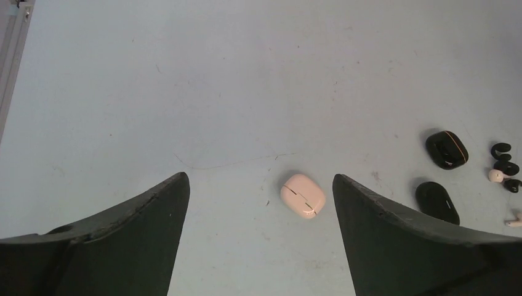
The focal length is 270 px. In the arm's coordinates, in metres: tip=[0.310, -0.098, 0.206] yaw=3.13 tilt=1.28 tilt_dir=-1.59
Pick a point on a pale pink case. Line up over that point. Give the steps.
Pale pink case: at (303, 196)
Spot straight below the gripper: (253, 223)
Gap right in the picture: about 0.060 m
Gap up in the picture: about 0.029 m
Picture right, in the arm's axes = (cos(yaw), sin(yaw)) = (cos(3.13), sin(3.13)) = (-1.000, 0.012)
Picture up, in the arm's axes = (-sin(yaw), cos(yaw)) = (-0.012, -1.000)
Move = gap right * picture right + gap up * picture up = 0.060 * (-1.000, 0.012) + 0.029 * (-0.012, -1.000) = (-0.060, -0.028) m
Goal = tip + move = (0.310, -0.098) + (-0.060, -0.028) = (0.250, -0.126) m
Length of the move = sqrt((-0.060)^2 + (-0.028)^2) = 0.066 m
Lined up to begin with (within 0.02 m)? 0.066 >= 0.02, so no
